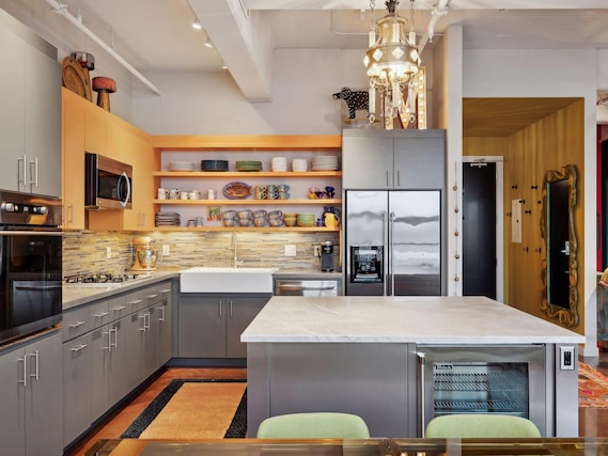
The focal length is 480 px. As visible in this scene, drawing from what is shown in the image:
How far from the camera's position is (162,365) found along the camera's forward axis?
465 cm

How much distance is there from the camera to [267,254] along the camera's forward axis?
5514mm

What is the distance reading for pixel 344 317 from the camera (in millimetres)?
2508

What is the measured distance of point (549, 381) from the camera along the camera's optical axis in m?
2.13

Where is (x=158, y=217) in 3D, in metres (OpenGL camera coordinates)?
(-1.58, 0.12, -5.32)

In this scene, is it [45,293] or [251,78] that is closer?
[45,293]

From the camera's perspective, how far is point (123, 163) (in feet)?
14.4

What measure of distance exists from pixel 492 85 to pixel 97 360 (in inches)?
181

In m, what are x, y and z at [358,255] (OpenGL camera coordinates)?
(0.54, -0.28, -4.81)

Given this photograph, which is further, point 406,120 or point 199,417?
point 199,417

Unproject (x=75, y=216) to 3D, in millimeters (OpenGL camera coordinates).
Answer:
(-1669, 86, -3575)

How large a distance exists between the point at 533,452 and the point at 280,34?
4619 millimetres

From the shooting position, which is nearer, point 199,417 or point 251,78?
point 199,417

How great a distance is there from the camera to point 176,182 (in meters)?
5.56

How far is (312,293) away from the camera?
15.7 feet

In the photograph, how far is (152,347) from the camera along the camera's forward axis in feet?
14.2

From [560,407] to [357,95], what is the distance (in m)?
3.82

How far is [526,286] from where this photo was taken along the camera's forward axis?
6.70 meters

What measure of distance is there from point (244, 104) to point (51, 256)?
332 cm

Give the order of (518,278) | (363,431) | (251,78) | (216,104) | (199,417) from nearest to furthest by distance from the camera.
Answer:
(363,431), (199,417), (251,78), (216,104), (518,278)

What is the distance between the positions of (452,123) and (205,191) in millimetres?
2777

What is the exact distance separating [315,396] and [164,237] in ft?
12.5

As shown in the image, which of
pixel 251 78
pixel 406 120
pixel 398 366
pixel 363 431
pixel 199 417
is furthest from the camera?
pixel 251 78
